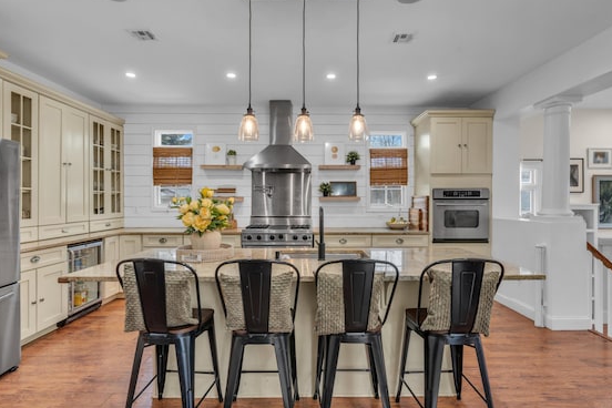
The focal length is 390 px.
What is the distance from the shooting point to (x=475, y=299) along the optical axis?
6.47 feet

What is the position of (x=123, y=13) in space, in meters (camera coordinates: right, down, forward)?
(-1.32, -1.38, 2.88)

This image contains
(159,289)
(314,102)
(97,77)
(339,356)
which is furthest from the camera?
(314,102)

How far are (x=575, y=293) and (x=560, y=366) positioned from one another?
1.20 m

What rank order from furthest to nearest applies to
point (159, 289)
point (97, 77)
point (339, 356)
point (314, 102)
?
1. point (314, 102)
2. point (97, 77)
3. point (339, 356)
4. point (159, 289)

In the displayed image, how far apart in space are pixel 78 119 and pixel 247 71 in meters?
2.01

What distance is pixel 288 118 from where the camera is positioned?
5.30m

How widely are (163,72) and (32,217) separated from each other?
6.22 feet

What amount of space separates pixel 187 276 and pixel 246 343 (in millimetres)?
456

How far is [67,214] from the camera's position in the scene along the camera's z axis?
13.8 ft

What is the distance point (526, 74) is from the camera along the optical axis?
4165mm

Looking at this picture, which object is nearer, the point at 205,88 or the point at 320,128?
the point at 205,88

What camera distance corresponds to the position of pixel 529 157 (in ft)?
18.3

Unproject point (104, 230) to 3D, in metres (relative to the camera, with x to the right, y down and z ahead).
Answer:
(-2.53, 0.33, 5.01)

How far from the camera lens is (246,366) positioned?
2.55 metres

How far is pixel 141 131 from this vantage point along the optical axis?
5.64 meters

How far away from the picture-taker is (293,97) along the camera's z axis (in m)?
5.13

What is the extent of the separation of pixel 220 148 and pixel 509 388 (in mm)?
4403

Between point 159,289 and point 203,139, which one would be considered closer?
point 159,289

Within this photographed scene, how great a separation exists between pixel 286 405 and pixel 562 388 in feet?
6.38

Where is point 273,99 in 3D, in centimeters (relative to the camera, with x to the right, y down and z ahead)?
(-43, -139, 524)

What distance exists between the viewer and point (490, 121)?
4.92 meters
